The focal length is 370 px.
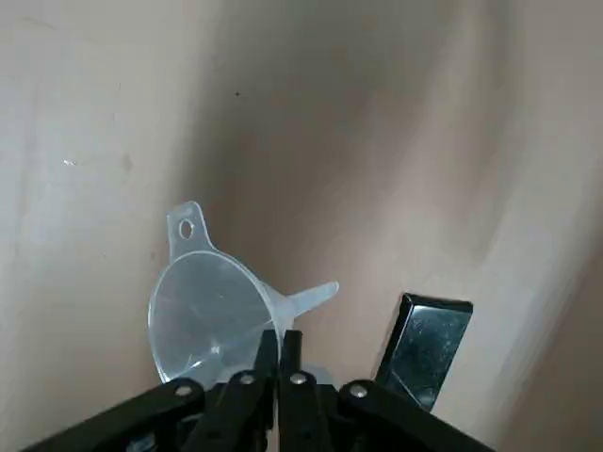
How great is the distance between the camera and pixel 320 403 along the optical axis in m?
0.096

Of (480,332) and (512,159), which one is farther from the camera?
(480,332)

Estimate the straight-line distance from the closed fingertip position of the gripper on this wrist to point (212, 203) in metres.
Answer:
0.294

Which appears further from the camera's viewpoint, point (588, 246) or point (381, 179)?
point (588, 246)

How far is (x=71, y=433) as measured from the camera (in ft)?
0.276

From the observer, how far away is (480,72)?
474 mm

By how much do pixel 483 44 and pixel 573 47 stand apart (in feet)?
0.496

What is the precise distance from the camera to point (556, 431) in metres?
0.781

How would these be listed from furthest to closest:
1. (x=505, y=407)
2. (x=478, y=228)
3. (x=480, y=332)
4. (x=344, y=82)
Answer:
(x=505, y=407)
(x=480, y=332)
(x=478, y=228)
(x=344, y=82)

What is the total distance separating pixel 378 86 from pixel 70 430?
443mm

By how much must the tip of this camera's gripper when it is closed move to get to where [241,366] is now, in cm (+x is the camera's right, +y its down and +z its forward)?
(-2.3, 1.9, 3.1)

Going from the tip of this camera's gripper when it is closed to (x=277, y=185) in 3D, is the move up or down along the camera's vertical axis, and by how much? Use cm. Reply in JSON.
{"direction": "up", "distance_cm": 10.5}

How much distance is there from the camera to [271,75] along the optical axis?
1.313 feet

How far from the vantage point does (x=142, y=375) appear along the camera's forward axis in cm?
45.8

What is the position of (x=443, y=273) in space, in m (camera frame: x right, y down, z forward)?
(0.213, 0.065, 0.556)

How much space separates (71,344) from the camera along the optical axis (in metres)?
0.420

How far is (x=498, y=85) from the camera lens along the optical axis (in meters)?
0.488

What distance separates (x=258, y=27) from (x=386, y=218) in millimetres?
279

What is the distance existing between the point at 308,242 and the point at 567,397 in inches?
27.55

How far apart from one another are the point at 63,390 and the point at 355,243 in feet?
1.320

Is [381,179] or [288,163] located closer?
[288,163]

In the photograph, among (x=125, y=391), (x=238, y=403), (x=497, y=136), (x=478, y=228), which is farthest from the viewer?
(x=478, y=228)

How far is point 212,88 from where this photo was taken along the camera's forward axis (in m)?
0.386

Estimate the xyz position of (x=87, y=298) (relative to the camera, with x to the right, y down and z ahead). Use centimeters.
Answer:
(-24.4, 7.7, 41.1)

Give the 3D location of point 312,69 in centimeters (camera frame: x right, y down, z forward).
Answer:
(1.0, -18.3, 41.1)

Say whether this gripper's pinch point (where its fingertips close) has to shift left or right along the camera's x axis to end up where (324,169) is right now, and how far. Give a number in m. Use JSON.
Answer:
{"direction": "right", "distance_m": 0.035}

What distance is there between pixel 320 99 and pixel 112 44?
0.718 feet
